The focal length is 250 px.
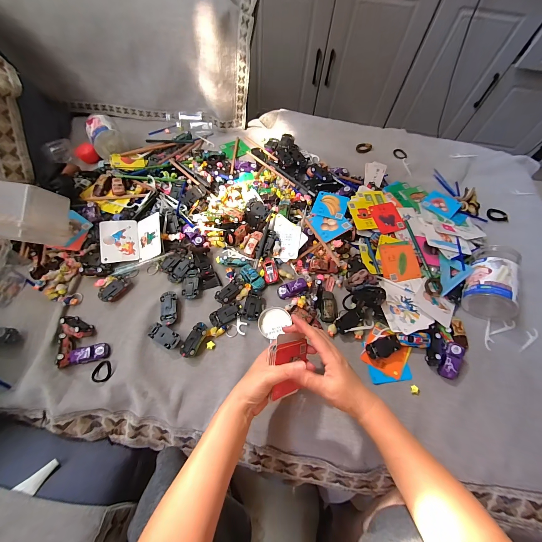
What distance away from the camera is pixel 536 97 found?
3.506 ft

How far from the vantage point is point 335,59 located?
3.590 ft

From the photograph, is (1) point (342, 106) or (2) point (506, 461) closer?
(2) point (506, 461)

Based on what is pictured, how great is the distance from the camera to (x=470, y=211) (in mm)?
654

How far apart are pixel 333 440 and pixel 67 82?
1.164 metres

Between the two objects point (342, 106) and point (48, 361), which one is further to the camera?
point (342, 106)

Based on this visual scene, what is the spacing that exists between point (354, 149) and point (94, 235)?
2.395ft

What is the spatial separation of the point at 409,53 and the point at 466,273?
1036 millimetres

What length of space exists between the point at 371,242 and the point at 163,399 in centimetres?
52.0

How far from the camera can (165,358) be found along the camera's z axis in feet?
1.529

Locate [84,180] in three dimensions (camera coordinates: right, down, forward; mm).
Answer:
(-481, -234, 658)

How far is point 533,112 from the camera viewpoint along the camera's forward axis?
1120 mm

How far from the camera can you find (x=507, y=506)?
0.409 m

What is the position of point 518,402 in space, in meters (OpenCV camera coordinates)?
(0.437, 0.232, 0.450)

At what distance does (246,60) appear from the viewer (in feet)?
2.202

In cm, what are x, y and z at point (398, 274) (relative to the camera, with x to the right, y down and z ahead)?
(27.5, 0.7, 54.8)

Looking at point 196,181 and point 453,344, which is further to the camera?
point 196,181

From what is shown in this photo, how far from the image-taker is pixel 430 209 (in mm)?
629

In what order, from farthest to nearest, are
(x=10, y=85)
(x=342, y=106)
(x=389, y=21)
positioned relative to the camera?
(x=342, y=106), (x=389, y=21), (x=10, y=85)

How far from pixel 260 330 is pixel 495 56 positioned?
4.597 ft

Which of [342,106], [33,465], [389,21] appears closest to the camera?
[33,465]

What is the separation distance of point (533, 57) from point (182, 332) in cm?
155.3

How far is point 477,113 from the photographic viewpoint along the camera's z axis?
1.172 meters
